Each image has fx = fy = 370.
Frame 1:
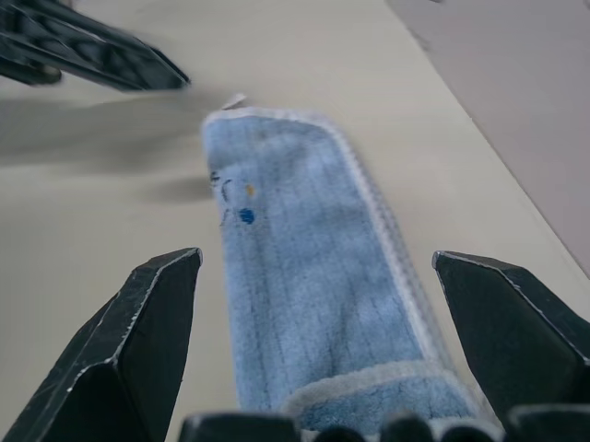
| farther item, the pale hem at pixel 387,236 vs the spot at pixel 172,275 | pale hem at pixel 387,236 |
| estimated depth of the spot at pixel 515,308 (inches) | 2.7 |
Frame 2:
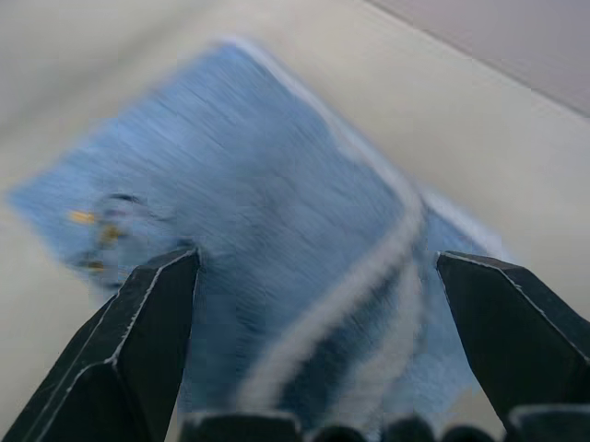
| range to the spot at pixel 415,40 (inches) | 8.8 |
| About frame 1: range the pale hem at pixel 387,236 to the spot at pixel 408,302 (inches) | 1.7 |
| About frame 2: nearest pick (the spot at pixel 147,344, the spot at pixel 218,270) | spot at pixel 147,344 |
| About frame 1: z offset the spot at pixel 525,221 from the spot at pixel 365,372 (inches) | 2.6 |
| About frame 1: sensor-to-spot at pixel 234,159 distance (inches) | 9.6 |
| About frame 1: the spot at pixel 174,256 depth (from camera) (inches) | 3.6 |
